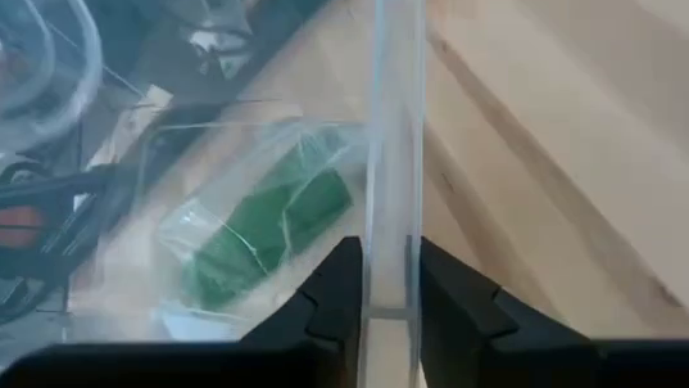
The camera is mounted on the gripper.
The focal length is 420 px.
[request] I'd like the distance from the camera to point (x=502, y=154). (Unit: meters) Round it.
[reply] 0.25 meters
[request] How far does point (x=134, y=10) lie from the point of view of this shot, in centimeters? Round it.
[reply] 39 centimeters
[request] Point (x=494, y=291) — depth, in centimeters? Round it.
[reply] 7 centimeters
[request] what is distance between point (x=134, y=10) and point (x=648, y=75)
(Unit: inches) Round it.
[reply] 16 inches
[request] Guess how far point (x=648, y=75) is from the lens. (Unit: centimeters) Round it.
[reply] 21 centimeters
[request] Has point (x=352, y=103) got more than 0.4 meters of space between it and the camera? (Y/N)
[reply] N
